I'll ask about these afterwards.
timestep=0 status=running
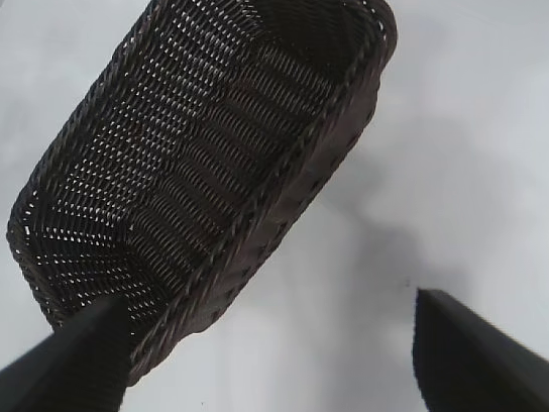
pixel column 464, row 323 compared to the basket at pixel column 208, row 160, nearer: Pixel column 464, row 323
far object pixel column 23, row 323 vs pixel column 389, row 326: Pixel column 23, row 323
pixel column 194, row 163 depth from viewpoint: 43 centimetres
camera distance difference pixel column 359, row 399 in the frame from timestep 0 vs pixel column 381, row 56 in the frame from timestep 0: 5 centimetres
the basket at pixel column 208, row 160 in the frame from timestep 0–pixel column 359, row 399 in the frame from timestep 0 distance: 22 centimetres
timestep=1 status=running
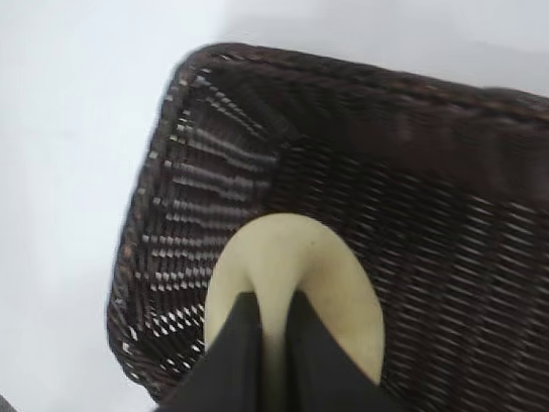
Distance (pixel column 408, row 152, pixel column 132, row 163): 25 centimetres
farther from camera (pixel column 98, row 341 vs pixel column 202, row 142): Pixel column 98, row 341
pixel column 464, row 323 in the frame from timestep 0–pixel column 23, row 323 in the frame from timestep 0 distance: 50 centimetres
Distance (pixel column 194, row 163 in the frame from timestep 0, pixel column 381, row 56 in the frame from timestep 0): 20 centimetres
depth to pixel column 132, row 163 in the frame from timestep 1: 45 centimetres
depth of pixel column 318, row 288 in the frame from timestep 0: 36 centimetres
